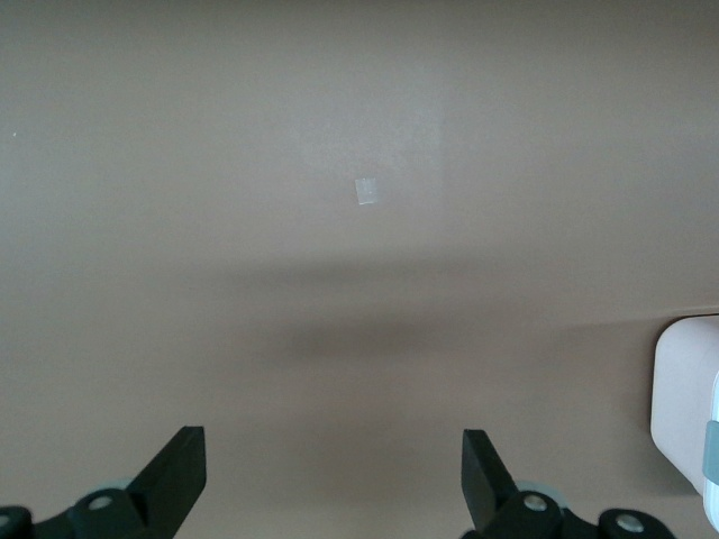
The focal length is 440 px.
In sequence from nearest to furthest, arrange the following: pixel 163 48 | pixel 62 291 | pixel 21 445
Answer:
pixel 163 48, pixel 62 291, pixel 21 445

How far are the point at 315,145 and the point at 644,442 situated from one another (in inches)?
22.75

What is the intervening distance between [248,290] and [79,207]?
0.22 meters

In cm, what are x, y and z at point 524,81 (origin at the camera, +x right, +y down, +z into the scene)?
(18.1, -21.7, 48.5)

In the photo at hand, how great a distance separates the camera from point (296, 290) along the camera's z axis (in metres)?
0.53

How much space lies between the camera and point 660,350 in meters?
0.55

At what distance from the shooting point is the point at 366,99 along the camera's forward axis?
487 millimetres

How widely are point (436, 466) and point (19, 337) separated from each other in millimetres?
560

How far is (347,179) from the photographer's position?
1.656 feet

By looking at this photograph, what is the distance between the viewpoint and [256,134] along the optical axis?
1.618ft

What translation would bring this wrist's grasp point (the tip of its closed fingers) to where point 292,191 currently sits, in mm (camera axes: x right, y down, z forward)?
(-71, -159, 343)

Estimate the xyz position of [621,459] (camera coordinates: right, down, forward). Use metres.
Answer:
(0.351, 0.252, 0.585)

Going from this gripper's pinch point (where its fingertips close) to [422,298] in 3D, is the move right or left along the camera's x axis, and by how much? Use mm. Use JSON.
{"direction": "right", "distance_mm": 84}

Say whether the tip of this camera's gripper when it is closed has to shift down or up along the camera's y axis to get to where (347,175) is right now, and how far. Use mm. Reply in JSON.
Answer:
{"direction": "up", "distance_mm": 176}

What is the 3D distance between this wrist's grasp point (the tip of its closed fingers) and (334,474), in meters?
0.47

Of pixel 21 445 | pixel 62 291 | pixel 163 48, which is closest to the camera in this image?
pixel 163 48

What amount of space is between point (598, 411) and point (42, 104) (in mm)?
771

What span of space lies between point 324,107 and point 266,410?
0.38 meters

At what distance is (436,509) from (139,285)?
490 mm

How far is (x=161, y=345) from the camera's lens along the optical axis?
1.785ft

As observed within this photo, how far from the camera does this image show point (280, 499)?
59.1 centimetres

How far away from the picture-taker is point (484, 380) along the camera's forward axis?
558mm

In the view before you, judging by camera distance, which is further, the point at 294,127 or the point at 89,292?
the point at 89,292

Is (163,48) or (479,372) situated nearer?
(163,48)

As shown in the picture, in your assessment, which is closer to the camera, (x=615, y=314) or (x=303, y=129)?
(x=303, y=129)

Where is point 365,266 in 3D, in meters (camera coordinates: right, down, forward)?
(0.003, -0.009, 0.526)

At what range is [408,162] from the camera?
502 mm
